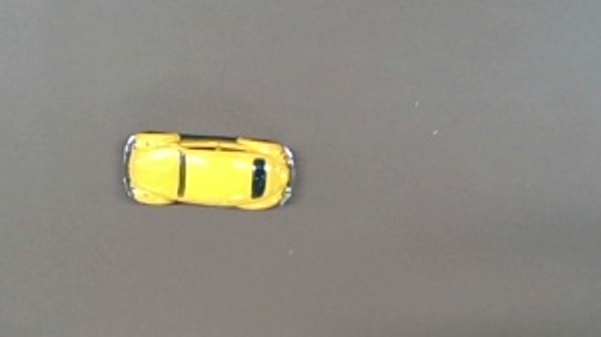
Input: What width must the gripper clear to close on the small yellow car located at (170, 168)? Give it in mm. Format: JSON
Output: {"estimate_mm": 46}
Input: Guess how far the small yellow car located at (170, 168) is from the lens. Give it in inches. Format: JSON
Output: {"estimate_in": 19.6}
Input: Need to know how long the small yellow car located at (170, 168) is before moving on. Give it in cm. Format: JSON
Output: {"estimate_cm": 11.0}
